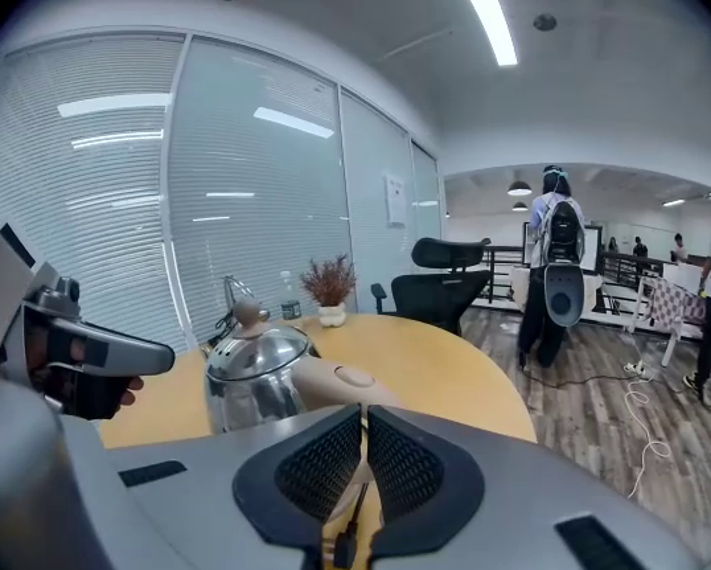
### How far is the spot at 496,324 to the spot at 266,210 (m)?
It's about 2.668m.

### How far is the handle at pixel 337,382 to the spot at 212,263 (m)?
It's about 0.928m.

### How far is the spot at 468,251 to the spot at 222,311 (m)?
It's about 1.118m.

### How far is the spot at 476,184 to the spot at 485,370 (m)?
It's about 4.024m.

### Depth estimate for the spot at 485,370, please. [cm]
Estimated at 36.9cm.

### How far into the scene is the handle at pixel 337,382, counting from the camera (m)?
0.130m from the camera.

